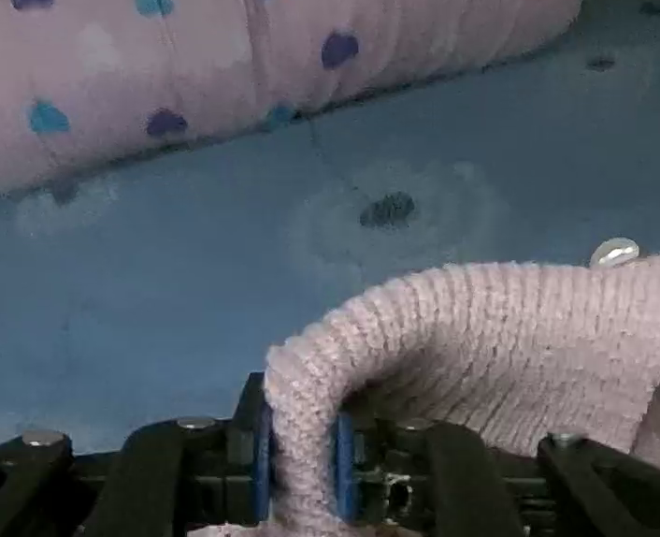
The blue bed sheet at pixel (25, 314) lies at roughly 52.3 cm from the camera.
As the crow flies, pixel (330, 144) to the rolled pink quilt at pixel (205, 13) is 17.8 cm.
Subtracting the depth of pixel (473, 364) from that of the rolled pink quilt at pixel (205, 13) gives 49.4 cm.
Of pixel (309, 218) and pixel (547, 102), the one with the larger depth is pixel (547, 102).
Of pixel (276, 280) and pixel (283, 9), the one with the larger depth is pixel (283, 9).
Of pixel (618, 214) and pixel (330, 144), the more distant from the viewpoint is pixel (330, 144).
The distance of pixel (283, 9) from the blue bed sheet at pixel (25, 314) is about 36.9 cm.
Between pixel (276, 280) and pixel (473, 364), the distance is 36.7 cm.
